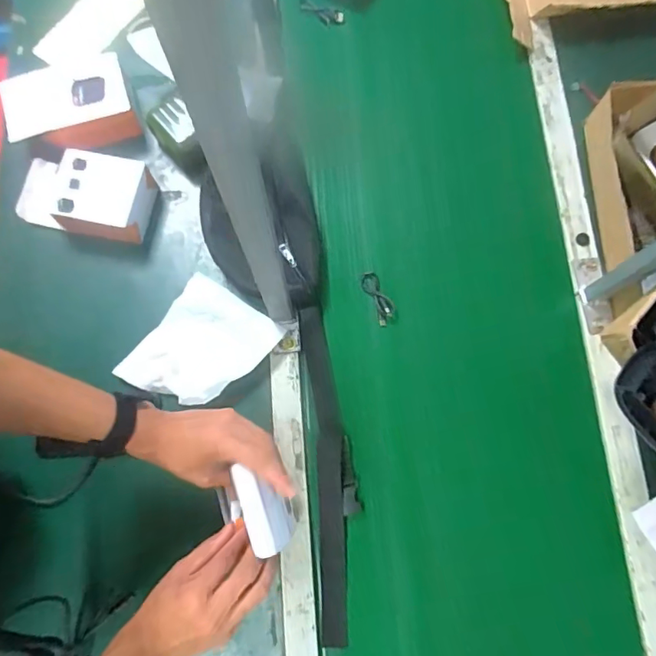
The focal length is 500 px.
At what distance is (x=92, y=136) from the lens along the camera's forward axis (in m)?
0.709

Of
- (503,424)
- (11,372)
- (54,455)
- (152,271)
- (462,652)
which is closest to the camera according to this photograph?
(11,372)

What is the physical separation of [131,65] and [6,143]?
211 mm

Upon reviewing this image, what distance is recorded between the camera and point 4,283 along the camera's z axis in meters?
0.690

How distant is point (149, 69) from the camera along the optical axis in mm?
744

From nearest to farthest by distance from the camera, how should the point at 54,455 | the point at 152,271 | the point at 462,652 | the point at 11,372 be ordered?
the point at 11,372
the point at 54,455
the point at 152,271
the point at 462,652

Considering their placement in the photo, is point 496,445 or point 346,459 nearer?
point 346,459

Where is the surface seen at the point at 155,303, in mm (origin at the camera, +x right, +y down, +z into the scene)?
(-241, -35, 693)

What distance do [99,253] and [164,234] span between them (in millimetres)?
97

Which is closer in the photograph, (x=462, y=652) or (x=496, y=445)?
(x=496, y=445)

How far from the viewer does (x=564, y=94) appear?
76.7 centimetres

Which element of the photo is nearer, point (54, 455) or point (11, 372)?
point (11, 372)

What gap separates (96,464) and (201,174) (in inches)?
16.75

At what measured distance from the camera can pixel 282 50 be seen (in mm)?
815

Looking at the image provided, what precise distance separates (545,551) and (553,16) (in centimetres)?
85.6

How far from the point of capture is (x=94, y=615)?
595 millimetres

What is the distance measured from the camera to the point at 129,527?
0.639m

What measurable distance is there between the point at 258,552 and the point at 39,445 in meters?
0.358

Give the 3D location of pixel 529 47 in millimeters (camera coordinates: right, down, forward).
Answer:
(314, -437, 775)

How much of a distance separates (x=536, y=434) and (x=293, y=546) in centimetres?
44.0

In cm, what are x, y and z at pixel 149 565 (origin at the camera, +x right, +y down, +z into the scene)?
(-22.4, 29.7, 62.3)

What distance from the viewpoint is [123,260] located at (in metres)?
0.716

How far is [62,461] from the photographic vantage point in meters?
0.646
